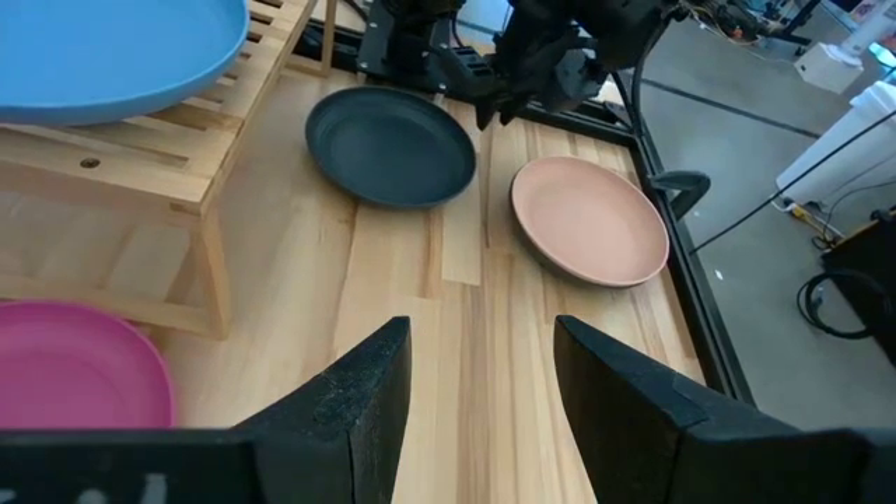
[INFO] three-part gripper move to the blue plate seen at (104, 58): left 8 inches; up 3 inches; forward 7 inches
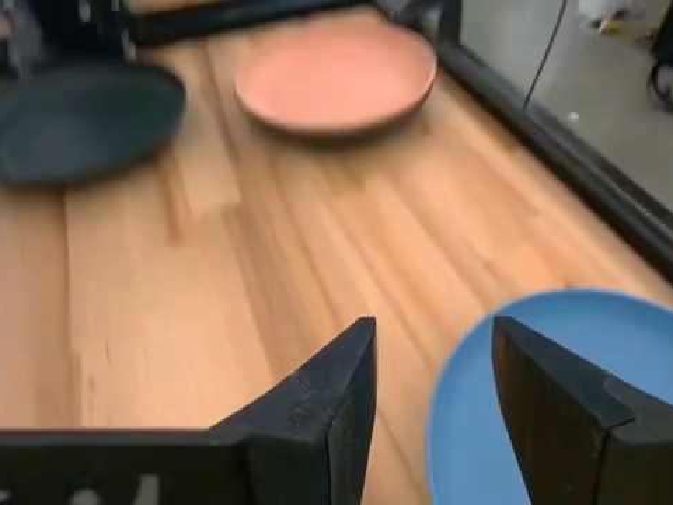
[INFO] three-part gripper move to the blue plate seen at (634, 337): right 5 inches; down 4 inches; forward 6 inches
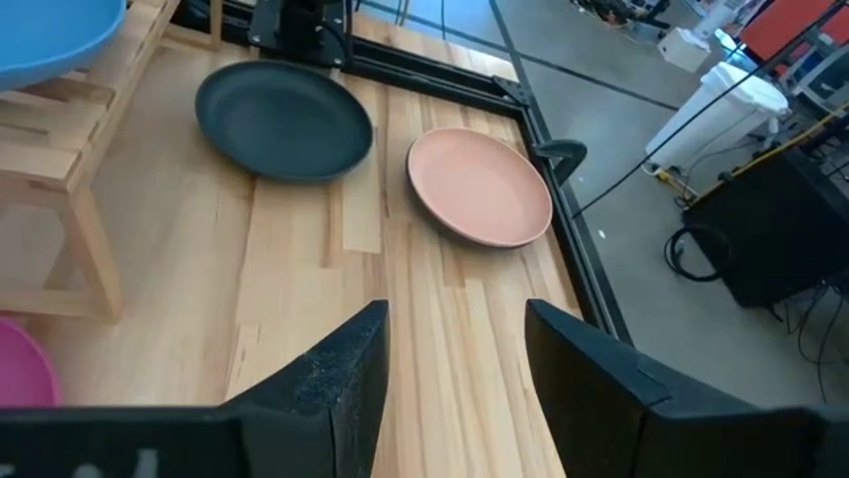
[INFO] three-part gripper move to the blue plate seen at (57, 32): left 8 inches; up 3 inches; forward 7 inches
